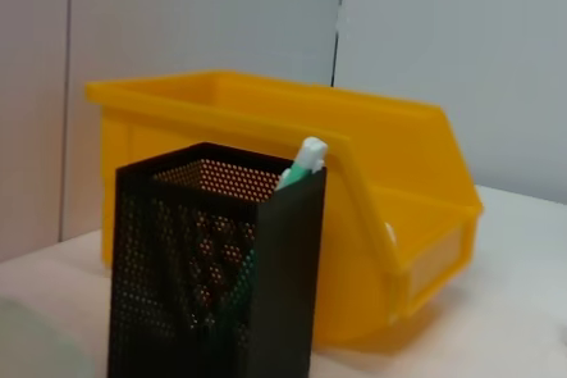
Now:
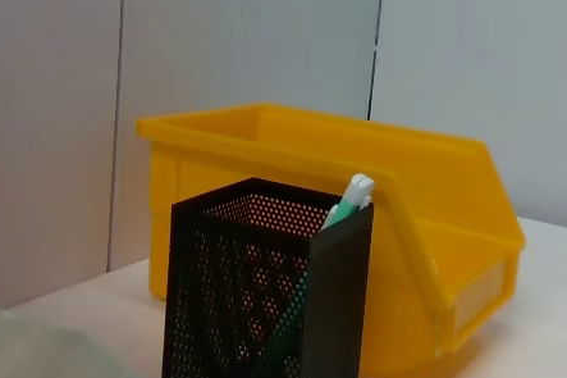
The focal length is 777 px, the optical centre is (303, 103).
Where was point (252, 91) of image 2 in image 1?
[210, 58]
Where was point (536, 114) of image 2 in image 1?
[498, 83]
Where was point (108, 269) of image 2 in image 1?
[59, 239]
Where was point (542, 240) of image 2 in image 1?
[502, 209]
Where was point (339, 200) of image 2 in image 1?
[291, 164]
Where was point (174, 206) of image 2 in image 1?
[119, 170]
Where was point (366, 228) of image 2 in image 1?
[318, 192]
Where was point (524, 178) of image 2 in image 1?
[485, 147]
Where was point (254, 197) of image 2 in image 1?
[205, 163]
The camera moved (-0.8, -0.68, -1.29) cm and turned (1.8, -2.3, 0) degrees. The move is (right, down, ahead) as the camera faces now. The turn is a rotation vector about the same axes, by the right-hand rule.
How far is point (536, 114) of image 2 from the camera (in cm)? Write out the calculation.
Match in image 1: (498, 83)
Lens distortion: small
With the camera's turn undone = (498, 83) rotated by (-1.8, 2.3, 0) degrees = (531, 107)
Parallax in y = 107 - 114 = -7 px, too small to triangulate
Estimated depth ≈ 81.4 cm
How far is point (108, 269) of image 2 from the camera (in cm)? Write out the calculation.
Match in image 1: (59, 239)
Lens distortion: small
With the camera's turn undone = (59, 239) rotated by (-1.8, 2.3, 0) degrees = (92, 263)
Parallax in x = 92 - 108 = -16 px
Pixels from centre = 92 - 303 = -211 px
Depth = (focal length * move right - pixels from centre * move ahead) / parallax = (777 * (-0.8) - (-211) * (-1.29)) / (-16) = (-621.6 - 272.19) / (-16) = -893.79 / (-16) = 55.9 cm
